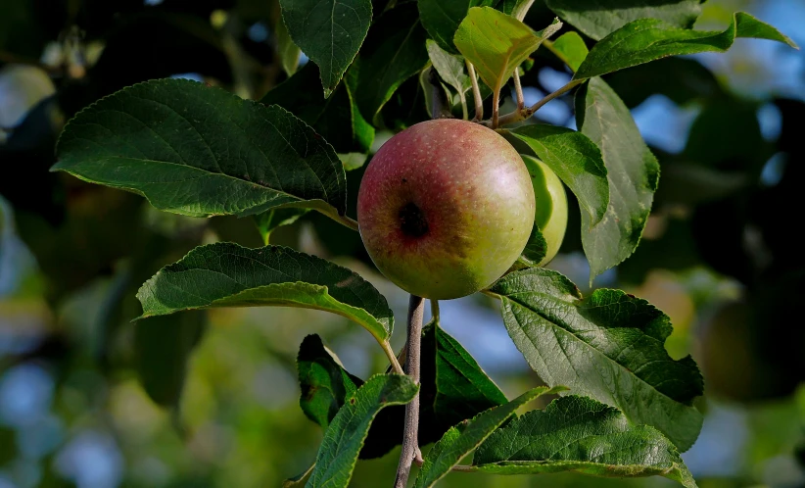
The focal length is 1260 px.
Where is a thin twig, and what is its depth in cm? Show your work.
Location: (533, 108)
Opposite edges: (488, 126), (584, 79)
Span in pixels = sqrt((584 - 488)^2 + (126 - 79)^2) = 107 px
Actual span: about 3.8 cm
Depth = focal length * actual span / span in pixels = 1260 * 3.8 / 107 = 44.7 cm
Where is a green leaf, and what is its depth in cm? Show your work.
Location: (203, 153)
Opposite edges: (65, 129), (344, 176)
Span in pixels = sqrt((344 - 65)^2 + (176 - 129)^2) = 283 px
Actual span: about 10.1 cm
Depth = focal length * actual span / span in pixels = 1260 * 10.1 / 283 = 45.0 cm
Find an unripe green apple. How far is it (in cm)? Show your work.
Location: (446, 209)
Opposite edges: (401, 287), (489, 128)
Span in pixels = sqrt((489 - 401)^2 + (287 - 128)^2) = 182 px
Actual span: about 6.0 cm
Depth = focal length * actual span / span in pixels = 1260 * 6.0 / 182 = 41.5 cm
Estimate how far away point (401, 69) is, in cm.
46.8
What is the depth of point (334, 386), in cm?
46.7
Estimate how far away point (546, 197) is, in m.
0.488
